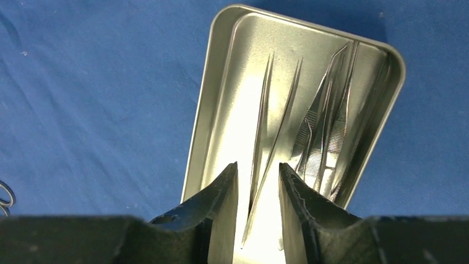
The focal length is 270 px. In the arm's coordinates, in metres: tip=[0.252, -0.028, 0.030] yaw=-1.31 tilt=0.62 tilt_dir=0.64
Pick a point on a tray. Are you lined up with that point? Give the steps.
Tray: at (272, 51)
Where the gripper would land if it went straight down: (265, 156)
Gap right in the image: about 0.004 m
Gap up in the image: about 0.062 m
Image right, in the arm's axes = (cos(yaw), sin(yaw)) = (cos(-1.31), sin(-1.31)) = (0.258, -0.966)
Image up, in the arm's axes = (-sin(yaw), cos(yaw)) = (0.966, 0.258)
Move = gap right * image right + gap up * image up = 0.004 * (0.258, -0.966) + 0.062 * (0.966, 0.258) = (0.061, 0.012) m
Target = tip + move = (0.252, -0.028) + (0.061, 0.012) = (0.313, -0.016) m
Distance to move = sqrt(0.061^2 + 0.012^2) = 0.062 m
Lined up (within 0.02 m)? 0.062 >= 0.02, so no
